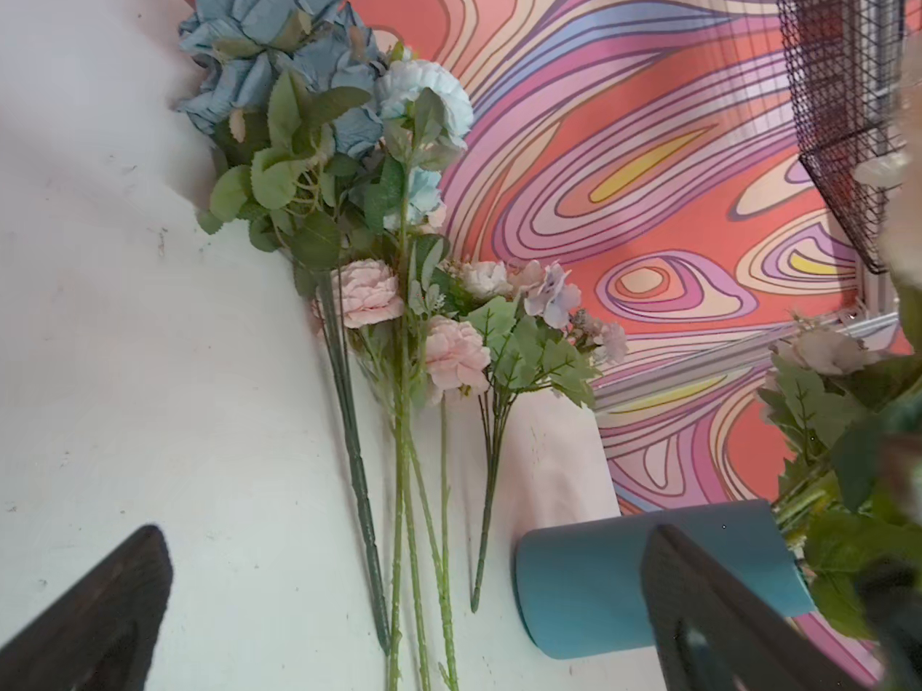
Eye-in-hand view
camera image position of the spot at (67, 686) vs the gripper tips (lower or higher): Lower
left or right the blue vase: Right
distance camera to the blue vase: 41 cm
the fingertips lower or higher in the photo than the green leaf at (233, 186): Lower
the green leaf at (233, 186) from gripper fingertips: 24 cm
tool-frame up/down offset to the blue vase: Down: 31 cm
